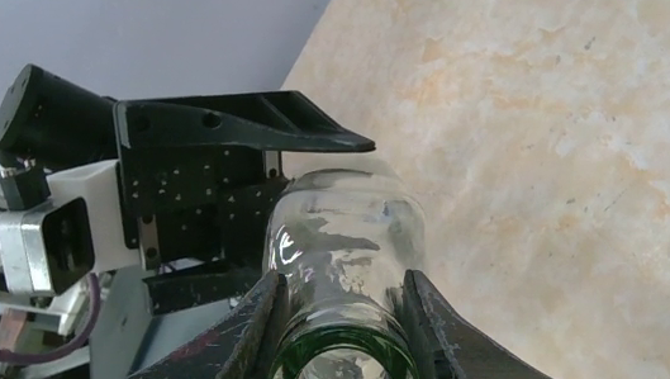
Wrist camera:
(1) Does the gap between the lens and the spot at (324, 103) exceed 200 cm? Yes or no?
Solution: No.
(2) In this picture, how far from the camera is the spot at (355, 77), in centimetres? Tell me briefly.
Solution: Looking through the camera, the spot at (355, 77) is about 66.5 cm away.
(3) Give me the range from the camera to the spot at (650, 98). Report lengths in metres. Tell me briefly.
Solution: The spot at (650, 98) lies at roughly 0.321 m from the camera.
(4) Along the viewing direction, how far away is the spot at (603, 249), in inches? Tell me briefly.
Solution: The spot at (603, 249) appears at a camera distance of 12.4 in.
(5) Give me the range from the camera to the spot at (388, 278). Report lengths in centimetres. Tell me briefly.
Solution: The z-distance from the camera to the spot at (388, 278) is 13.7 cm.
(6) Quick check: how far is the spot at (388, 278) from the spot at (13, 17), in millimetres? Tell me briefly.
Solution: The Euclidean distance from the spot at (388, 278) to the spot at (13, 17) measures 852 mm.
